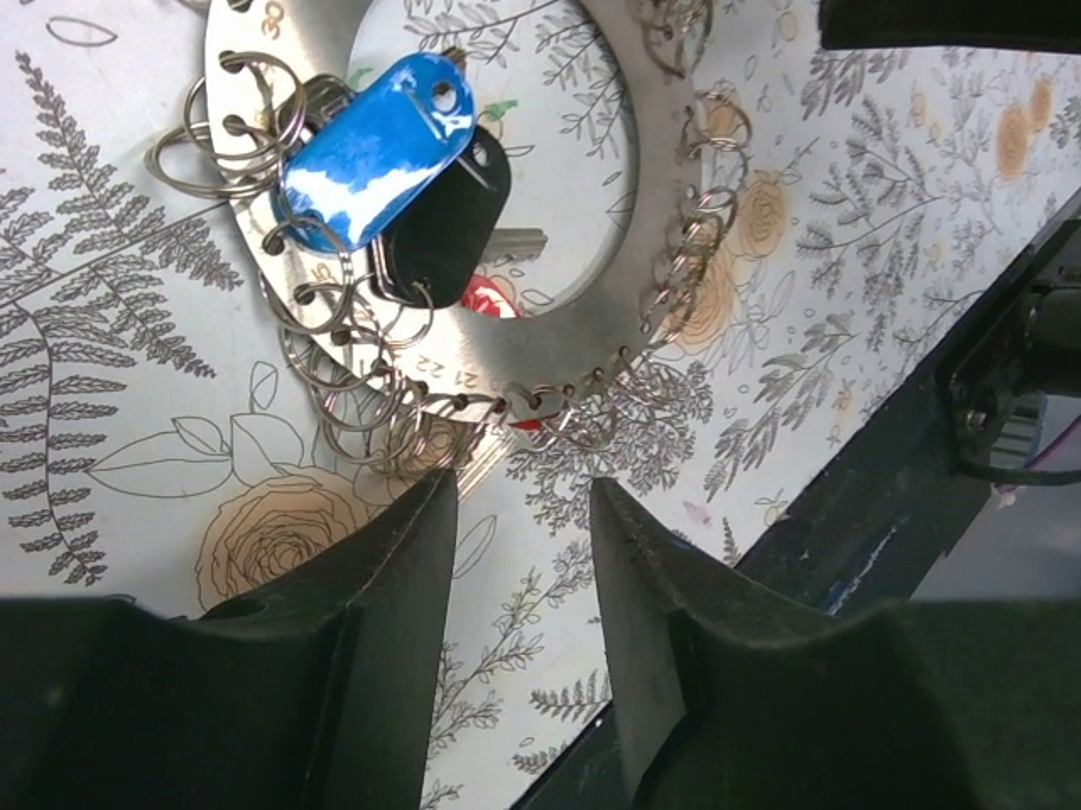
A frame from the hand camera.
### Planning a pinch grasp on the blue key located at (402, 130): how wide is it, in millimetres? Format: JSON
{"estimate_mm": 21}

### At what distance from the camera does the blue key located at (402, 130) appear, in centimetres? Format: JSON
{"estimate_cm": 13.6}

